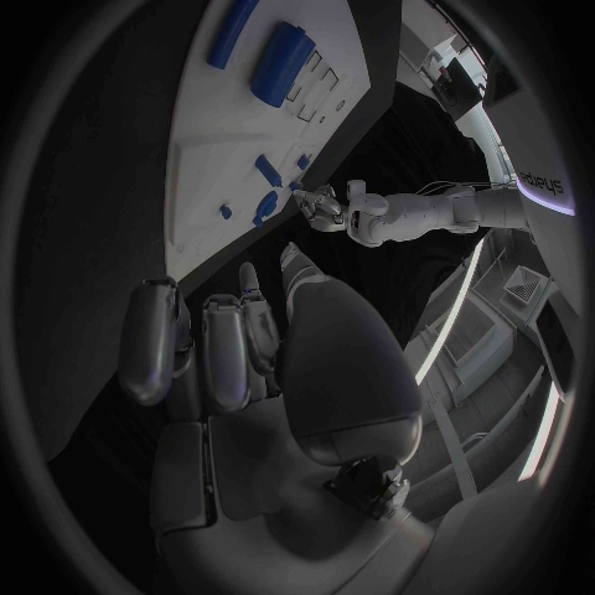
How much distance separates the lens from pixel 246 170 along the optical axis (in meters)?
0.187

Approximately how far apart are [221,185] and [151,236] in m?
0.095

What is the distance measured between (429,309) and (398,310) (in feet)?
5.598

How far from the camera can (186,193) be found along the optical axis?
13.3 cm

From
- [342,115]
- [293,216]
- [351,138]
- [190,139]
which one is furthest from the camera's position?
[293,216]

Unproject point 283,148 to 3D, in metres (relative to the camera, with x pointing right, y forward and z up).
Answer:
(-0.017, 0.232, 0.196)

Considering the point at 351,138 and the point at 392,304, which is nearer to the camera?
the point at 351,138

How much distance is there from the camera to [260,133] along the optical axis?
0.168 meters

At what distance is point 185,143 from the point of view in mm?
100

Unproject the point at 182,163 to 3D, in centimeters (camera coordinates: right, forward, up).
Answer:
(-9.4, 10.5, 9.1)

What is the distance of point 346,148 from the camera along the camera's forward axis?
20.41 inches

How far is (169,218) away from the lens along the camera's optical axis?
0.483 ft

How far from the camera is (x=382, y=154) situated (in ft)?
2.865

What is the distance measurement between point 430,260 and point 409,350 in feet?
4.678

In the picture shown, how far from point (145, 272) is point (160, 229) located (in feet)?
0.186

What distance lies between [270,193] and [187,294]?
0.873 feet

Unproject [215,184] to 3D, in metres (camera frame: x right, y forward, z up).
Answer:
(-0.088, 0.158, 0.102)

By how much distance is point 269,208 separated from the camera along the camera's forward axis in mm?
356

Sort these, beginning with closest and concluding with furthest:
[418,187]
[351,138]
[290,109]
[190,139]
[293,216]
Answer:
1. [190,139]
2. [290,109]
3. [351,138]
4. [293,216]
5. [418,187]

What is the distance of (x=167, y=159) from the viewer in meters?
0.105

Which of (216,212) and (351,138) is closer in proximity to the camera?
(216,212)

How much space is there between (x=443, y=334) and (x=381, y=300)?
0.883 m
